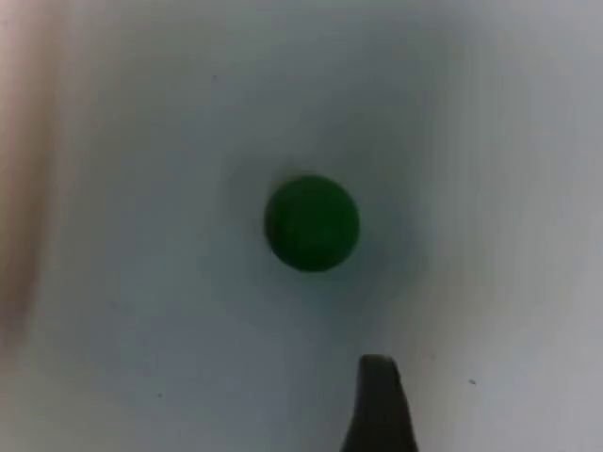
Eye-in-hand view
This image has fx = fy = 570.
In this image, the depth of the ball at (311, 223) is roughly 10.0 inches.
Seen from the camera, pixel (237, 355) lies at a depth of 11.6 inches.
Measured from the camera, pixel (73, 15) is 12.2 inches away.
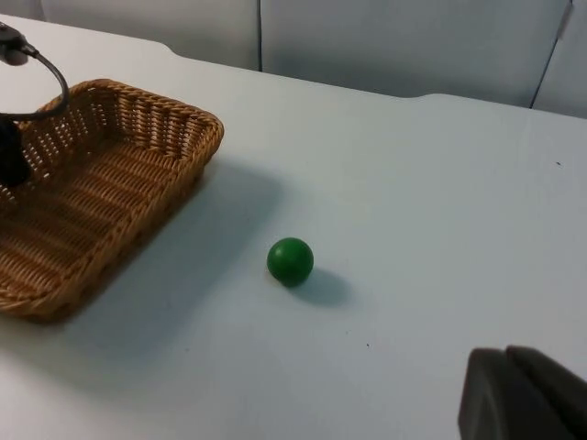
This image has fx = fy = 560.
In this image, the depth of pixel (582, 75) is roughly 29.7 inches.
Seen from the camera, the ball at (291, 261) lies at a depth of 20.3 inches.
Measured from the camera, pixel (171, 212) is 23.6 inches away.
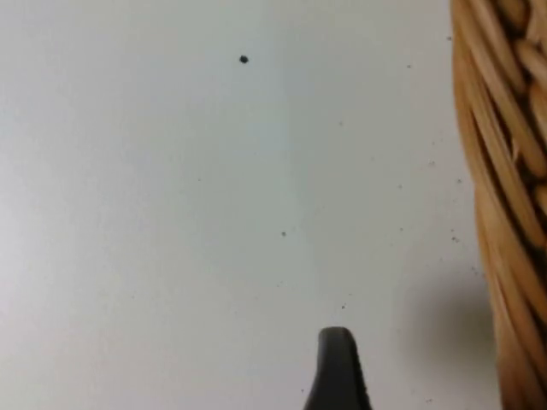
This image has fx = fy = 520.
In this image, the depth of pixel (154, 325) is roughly 6.1 inches.
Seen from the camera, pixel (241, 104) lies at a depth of 5.9 inches.
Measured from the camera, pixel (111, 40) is 6.0 inches away.
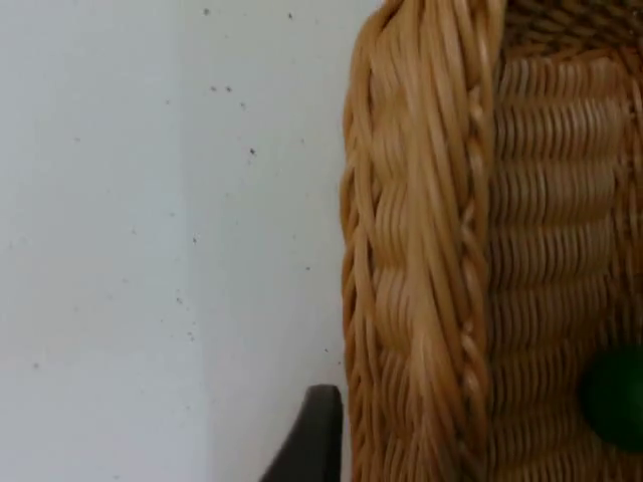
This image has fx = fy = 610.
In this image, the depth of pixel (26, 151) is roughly 5.5 inches.
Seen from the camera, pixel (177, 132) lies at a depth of 6.2 inches.
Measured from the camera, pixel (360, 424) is 6.1 inches away.
